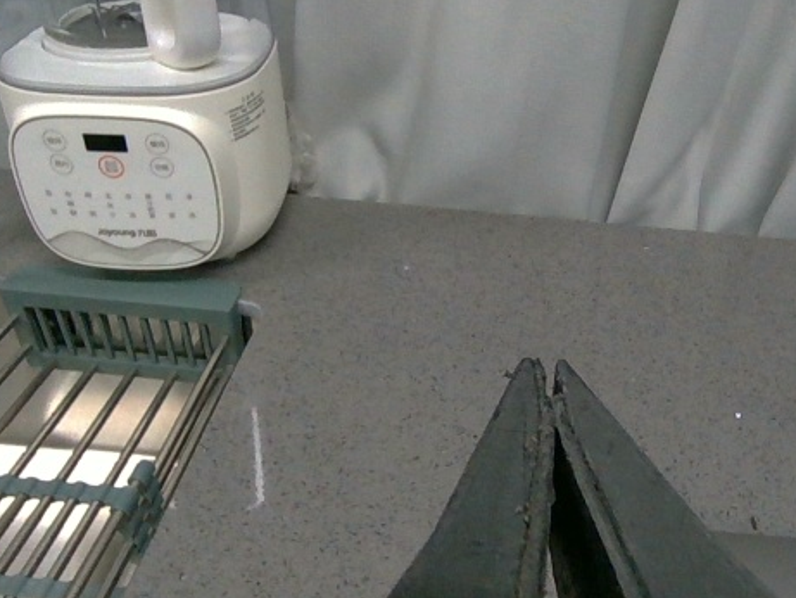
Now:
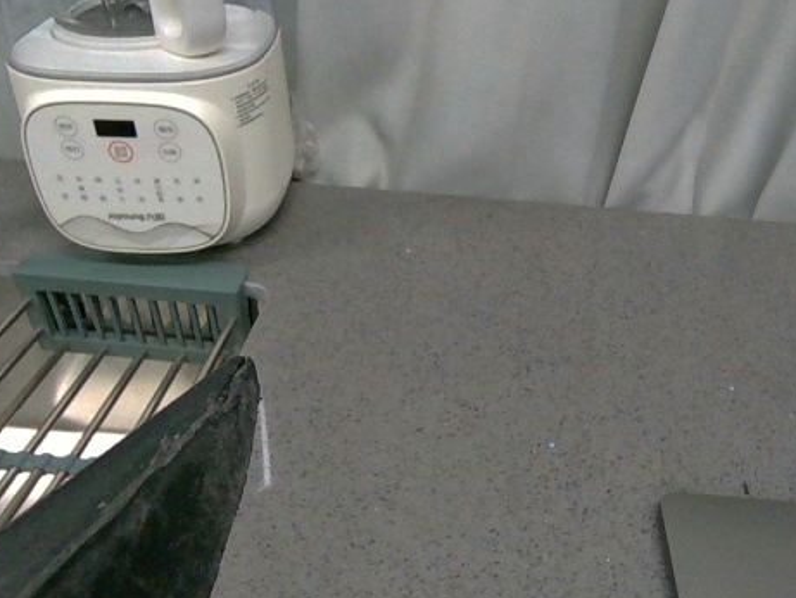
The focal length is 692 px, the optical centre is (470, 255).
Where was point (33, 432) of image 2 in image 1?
[22, 450]
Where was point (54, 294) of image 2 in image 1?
[42, 311]
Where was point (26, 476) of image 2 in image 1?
[11, 500]
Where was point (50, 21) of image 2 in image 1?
[40, 31]
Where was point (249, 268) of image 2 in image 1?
[243, 285]
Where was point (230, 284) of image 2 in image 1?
[223, 301]
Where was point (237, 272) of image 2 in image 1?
[230, 289]
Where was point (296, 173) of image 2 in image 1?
[292, 185]
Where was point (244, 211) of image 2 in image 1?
[238, 227]
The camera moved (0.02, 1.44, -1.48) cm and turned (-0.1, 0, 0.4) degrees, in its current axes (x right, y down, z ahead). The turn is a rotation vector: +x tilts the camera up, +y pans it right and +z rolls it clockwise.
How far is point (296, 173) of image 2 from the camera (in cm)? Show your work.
Match in image 1: (292, 185)
Lens distortion: small
Without the rotation = (292, 185) rotated by (0.1, 0, -0.4) degrees = (291, 185)
Disparity in y = 185 − 173 = 12 px
Pixels from centre = 185 − 255 = -70 px
Depth = (focal length × move down − pixels from centre × move ahead) / disparity = (692 × 1.44 − (-70) × (-1.48)) / 12 = (996.48 − 103.6) / 12 = 892.88 / 12 = 74.4 cm
